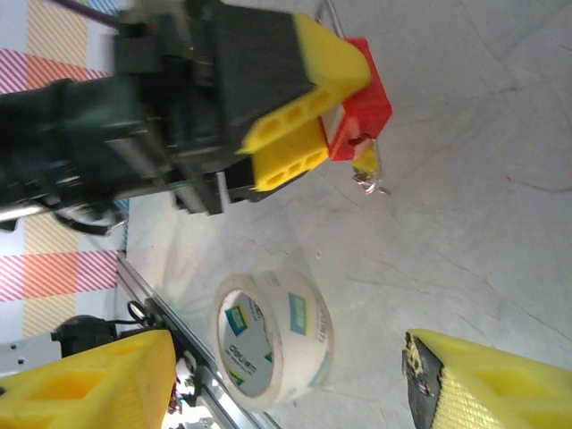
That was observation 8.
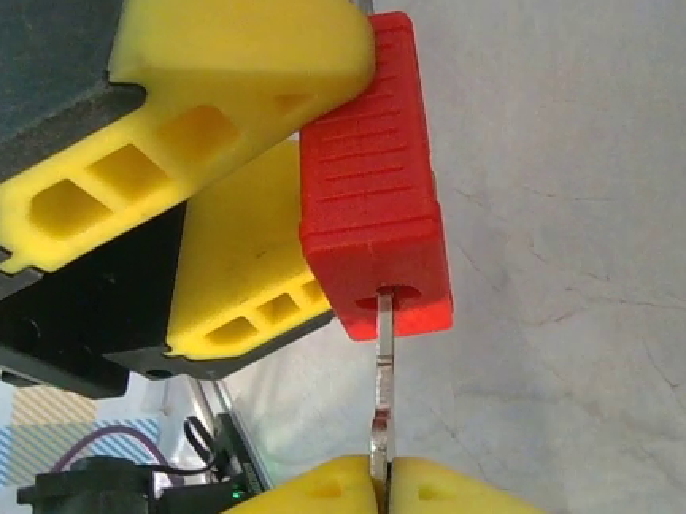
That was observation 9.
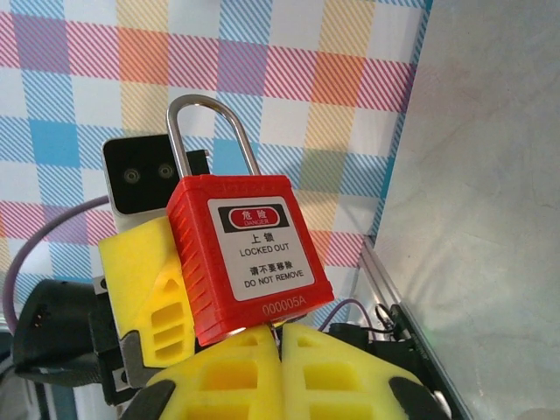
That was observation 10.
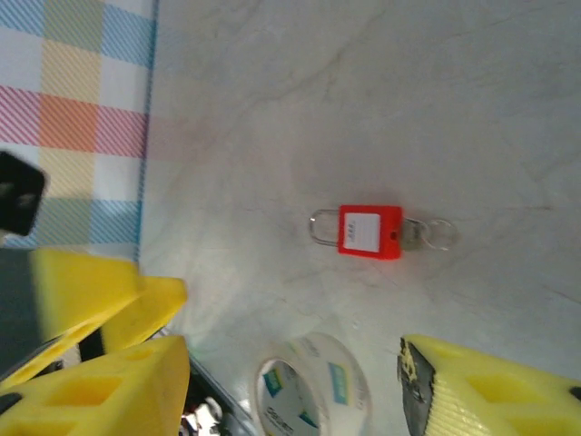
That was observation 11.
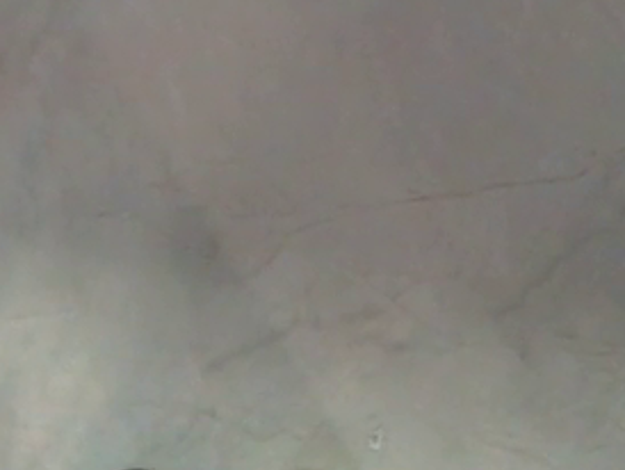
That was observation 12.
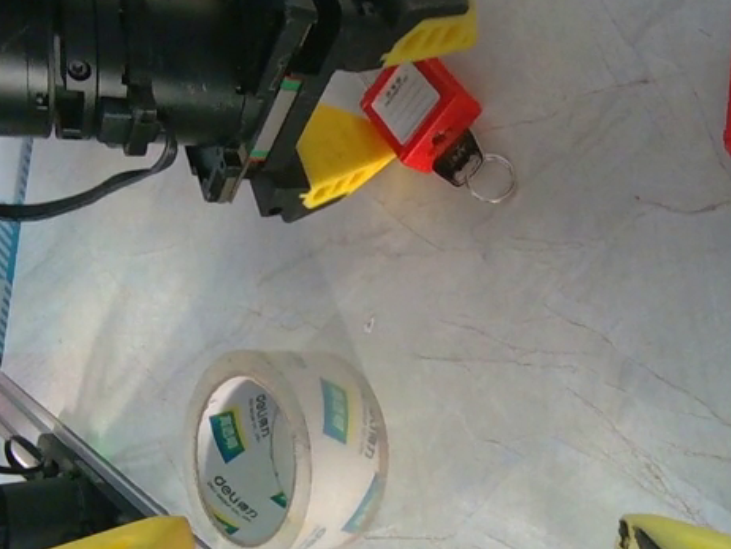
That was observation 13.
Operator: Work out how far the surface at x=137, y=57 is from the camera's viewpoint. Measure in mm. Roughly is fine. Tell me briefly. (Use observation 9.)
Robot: 80mm from the camera.
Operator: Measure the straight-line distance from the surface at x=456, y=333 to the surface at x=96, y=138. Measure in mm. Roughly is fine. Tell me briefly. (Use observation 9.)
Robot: Just about 209mm.
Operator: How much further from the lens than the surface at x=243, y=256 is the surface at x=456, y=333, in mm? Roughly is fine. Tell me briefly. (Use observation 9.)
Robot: 137mm, approximately.
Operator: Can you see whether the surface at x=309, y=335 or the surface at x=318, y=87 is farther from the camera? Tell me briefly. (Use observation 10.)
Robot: The surface at x=318, y=87.
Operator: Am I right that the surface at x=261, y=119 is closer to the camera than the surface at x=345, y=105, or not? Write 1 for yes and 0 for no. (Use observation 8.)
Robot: 1
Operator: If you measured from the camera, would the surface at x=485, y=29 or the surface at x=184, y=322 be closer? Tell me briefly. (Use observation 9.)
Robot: Should be the surface at x=184, y=322.
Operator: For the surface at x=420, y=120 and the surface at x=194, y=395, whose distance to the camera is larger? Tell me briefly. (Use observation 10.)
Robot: It would be the surface at x=420, y=120.
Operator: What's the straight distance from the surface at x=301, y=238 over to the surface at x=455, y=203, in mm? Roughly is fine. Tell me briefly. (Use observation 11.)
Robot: Approximately 148mm.
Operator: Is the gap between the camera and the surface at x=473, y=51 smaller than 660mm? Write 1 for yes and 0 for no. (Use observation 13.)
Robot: 1
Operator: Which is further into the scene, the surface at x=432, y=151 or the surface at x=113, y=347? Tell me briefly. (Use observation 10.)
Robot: That would be the surface at x=432, y=151.
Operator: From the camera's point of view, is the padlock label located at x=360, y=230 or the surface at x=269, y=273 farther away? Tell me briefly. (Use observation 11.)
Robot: The farther one is the surface at x=269, y=273.
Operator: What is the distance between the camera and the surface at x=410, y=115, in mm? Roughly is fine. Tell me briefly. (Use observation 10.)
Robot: Somewhere near 575mm.
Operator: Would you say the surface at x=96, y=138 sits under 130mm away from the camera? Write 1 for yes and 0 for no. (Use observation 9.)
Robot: 1
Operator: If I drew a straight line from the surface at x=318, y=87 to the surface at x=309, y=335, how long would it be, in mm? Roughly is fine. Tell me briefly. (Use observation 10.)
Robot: Best guess: 615mm.
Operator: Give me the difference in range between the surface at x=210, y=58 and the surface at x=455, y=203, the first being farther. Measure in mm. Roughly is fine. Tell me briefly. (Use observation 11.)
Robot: 248mm farther.
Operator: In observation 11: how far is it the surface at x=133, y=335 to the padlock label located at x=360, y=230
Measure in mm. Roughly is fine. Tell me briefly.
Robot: Around 169mm, point to point.
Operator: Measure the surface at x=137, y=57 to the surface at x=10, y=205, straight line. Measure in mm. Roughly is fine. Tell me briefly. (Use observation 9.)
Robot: Best guess: 28mm.
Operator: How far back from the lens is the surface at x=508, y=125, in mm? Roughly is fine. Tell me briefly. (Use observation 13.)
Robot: Depth: 264mm.
